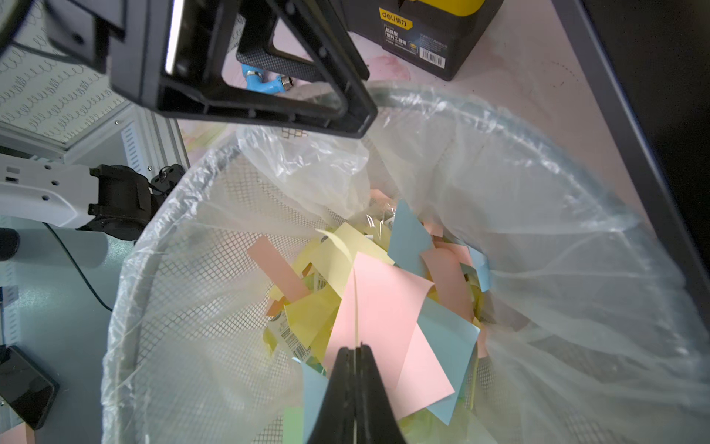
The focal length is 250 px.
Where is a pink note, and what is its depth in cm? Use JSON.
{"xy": [262, 252], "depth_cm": 19.4}
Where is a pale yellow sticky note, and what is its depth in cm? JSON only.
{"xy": [309, 312], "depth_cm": 20.3}
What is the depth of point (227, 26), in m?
0.076
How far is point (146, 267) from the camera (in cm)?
12.9
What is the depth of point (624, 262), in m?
0.084
